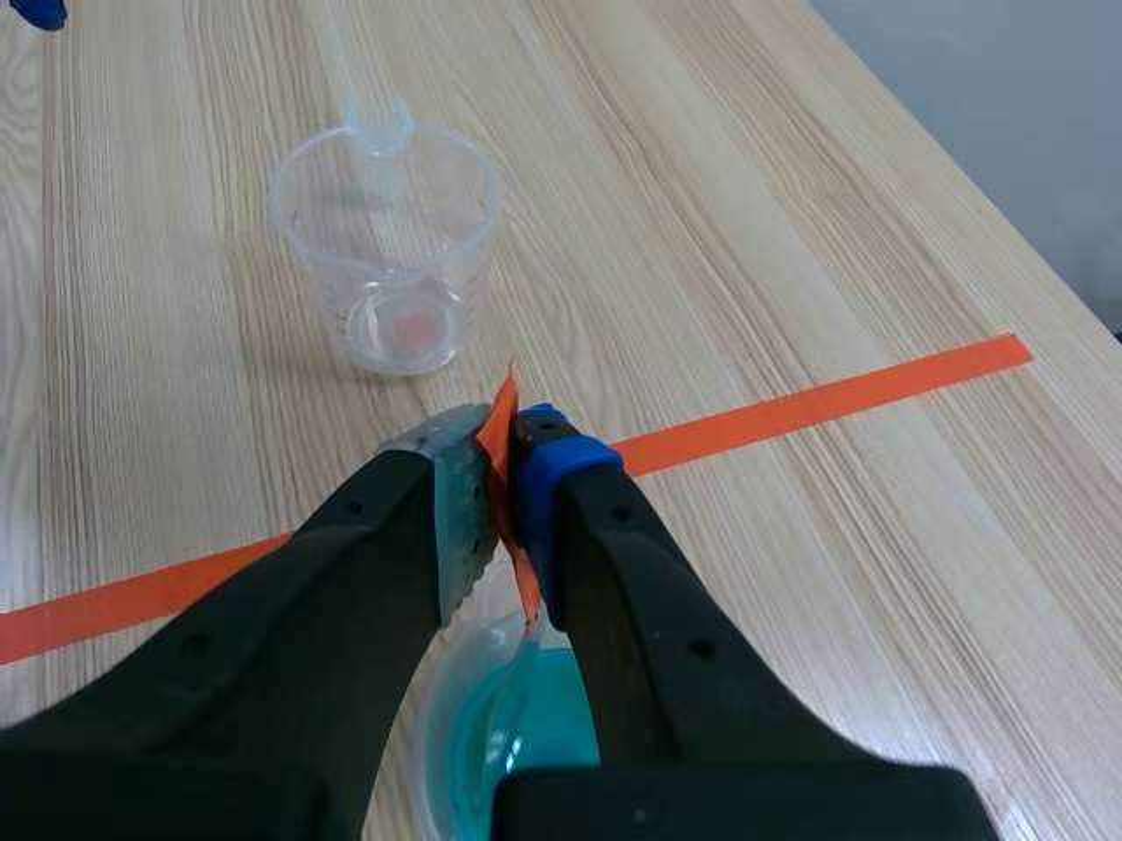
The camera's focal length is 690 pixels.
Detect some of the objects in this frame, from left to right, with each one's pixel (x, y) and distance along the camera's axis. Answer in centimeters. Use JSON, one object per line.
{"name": "orange tape strip", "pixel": [88, 614], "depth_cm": 26.7}
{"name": "clear plastic cup", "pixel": [390, 233], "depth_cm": 38.3}
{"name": "cup with teal liquid", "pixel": [502, 699], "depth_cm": 25.5}

